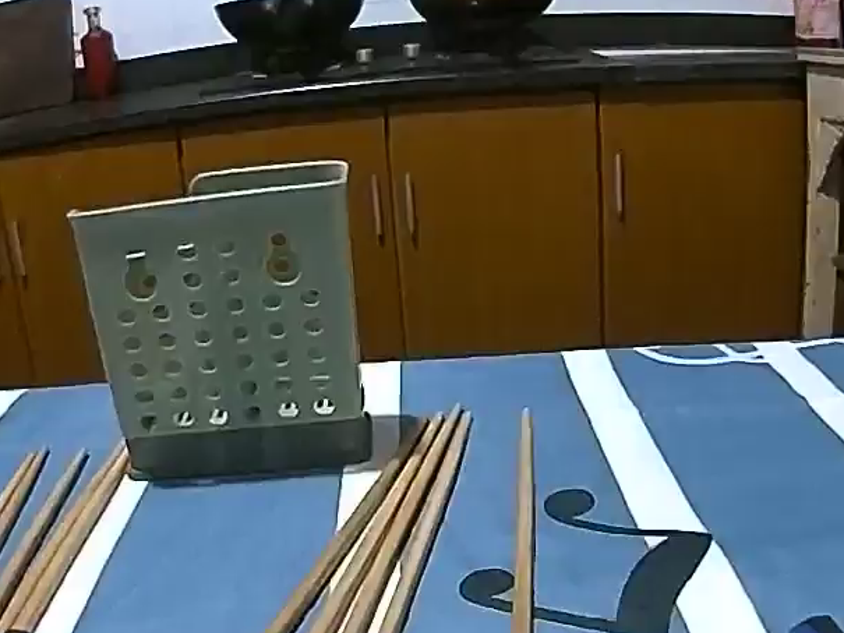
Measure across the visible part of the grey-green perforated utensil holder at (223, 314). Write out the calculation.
Real size ≈ 12.8 cm
Edge pixels: (97, 335), (354, 312)
Size in the image = √((354 − 97)² + (335 − 312)²) = 258 px
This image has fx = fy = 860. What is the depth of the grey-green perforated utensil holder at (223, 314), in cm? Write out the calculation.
Depth = focal length × real size / size in the image = 860 × 12.8 / 258 = 42.7 cm
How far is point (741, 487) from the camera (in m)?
0.38
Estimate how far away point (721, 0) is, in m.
1.89
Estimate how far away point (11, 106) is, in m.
1.91
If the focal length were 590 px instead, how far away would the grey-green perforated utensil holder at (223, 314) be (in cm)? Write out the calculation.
Depth = focal length × real size / size in the image = 590 × 12.8 / 258 = 29.3 cm
